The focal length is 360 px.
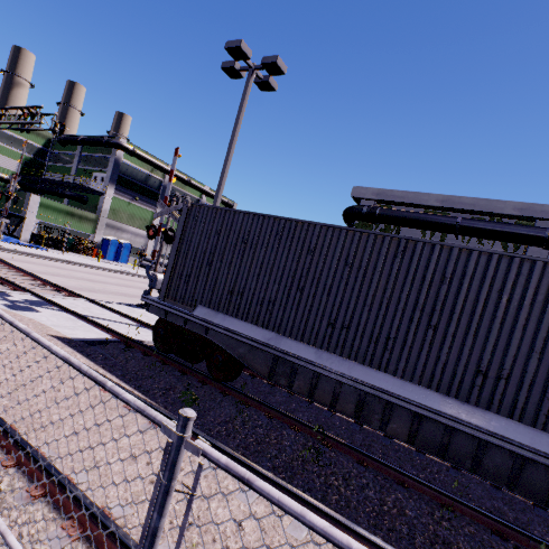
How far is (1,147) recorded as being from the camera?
4803 cm

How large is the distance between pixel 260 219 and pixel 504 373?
5317 millimetres

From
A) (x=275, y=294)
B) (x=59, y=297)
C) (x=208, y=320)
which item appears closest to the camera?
(x=275, y=294)

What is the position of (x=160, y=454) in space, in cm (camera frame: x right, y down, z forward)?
(-157, 248, 473)

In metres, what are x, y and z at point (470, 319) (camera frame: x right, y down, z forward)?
(3.06, 0.73, 5.68)

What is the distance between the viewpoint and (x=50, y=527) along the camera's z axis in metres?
3.02

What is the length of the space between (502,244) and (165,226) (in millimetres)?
18725

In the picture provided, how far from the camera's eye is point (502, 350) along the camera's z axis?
5419 millimetres

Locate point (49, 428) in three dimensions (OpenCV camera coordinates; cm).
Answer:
(-300, 206, 456)

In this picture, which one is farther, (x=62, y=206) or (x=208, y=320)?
(x=62, y=206)

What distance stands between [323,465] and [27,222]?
141 ft

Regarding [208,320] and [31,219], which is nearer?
[208,320]

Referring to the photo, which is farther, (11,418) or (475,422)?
(475,422)

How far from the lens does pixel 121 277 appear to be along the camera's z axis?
98.5 feet

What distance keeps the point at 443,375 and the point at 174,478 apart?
548 centimetres

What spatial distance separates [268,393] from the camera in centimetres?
878

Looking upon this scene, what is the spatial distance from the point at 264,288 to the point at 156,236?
35.1 ft

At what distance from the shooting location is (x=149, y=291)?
53.3ft

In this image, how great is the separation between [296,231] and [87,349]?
562cm

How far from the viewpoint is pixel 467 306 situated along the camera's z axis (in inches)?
226

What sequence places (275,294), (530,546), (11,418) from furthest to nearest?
(275,294)
(530,546)
(11,418)

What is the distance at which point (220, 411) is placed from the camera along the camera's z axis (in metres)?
6.95

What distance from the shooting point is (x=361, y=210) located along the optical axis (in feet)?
78.9
